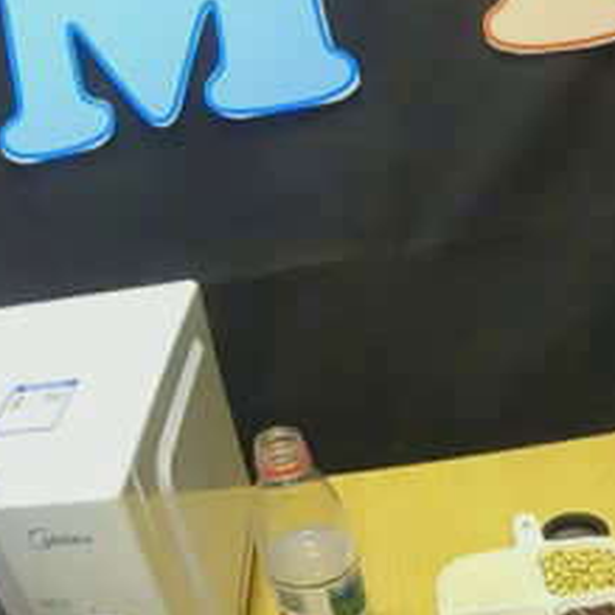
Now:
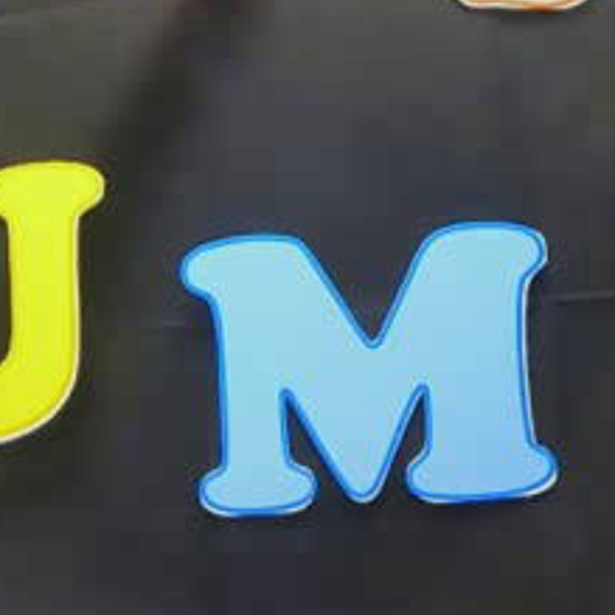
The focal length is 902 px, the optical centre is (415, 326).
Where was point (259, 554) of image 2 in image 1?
[65, 198]
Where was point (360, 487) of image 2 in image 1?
[159, 111]
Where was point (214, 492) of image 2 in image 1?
[13, 140]
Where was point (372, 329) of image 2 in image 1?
out of view
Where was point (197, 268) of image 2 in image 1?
out of view
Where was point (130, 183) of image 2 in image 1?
out of view
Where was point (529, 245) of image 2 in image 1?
out of view
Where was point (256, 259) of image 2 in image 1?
out of view
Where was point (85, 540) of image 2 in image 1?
out of view
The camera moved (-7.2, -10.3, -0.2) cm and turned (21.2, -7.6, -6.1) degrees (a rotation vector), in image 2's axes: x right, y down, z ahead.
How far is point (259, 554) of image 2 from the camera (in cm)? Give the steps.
Match in image 1: (65, 198)
Lens distortion: too large to triangulate
Estimated depth ≈ 84.9 cm
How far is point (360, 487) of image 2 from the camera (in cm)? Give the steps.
Match in image 1: (159, 111)
Lens distortion: too large to triangulate
Estimated depth ≈ 85.2 cm
